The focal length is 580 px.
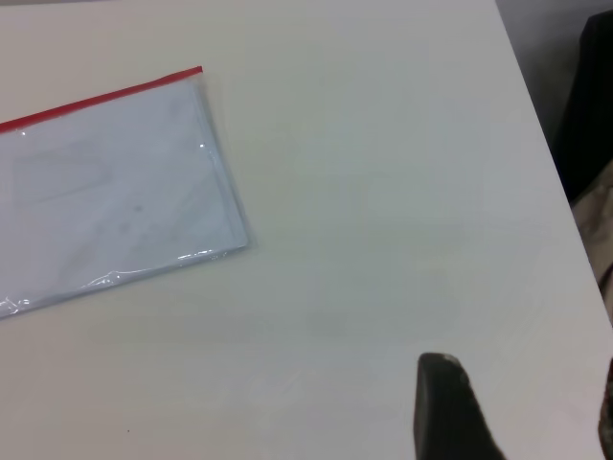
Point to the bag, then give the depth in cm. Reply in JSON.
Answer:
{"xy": [106, 193], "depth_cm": 57.4}

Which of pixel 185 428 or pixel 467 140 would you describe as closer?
pixel 185 428

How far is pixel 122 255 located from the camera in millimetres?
537

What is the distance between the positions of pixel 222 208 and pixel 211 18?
0.272 metres

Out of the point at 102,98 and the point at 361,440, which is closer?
the point at 361,440

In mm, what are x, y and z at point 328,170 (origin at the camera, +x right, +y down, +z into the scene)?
(27, -65, 582)

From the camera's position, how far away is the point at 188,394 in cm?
47.2

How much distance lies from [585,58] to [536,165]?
295mm

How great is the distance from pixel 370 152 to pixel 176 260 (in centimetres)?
22.0

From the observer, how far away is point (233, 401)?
46.9 cm

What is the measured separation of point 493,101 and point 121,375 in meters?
0.459

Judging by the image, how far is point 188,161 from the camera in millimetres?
590

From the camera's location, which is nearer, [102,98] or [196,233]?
[196,233]

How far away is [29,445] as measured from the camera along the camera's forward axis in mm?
455

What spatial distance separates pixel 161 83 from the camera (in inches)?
25.40

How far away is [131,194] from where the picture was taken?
572 millimetres

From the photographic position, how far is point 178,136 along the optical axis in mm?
608

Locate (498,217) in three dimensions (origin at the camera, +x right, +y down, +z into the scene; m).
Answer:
(0.185, -0.017, 0.549)
